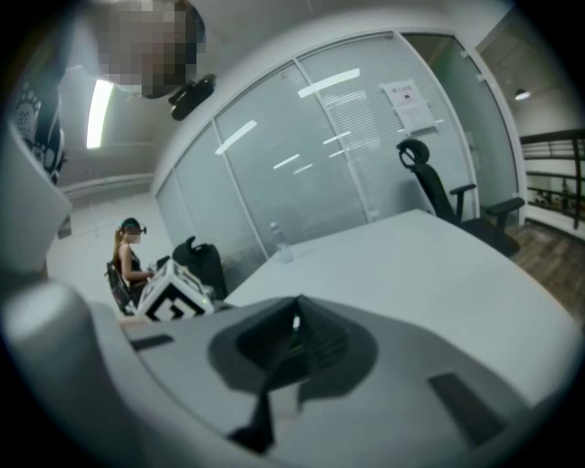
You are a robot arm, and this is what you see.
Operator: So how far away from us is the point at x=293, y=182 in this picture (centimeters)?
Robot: Approx. 115.4 centimeters.
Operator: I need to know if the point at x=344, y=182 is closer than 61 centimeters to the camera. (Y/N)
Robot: N.
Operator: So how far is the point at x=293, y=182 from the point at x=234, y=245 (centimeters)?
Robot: Approx. 104.9 centimeters.
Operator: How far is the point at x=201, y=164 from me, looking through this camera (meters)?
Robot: Approx. 1.430 meters.
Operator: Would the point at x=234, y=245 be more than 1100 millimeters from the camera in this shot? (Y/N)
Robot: Y.
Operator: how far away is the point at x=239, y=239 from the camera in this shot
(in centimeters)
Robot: Approx. 154.6 centimeters.
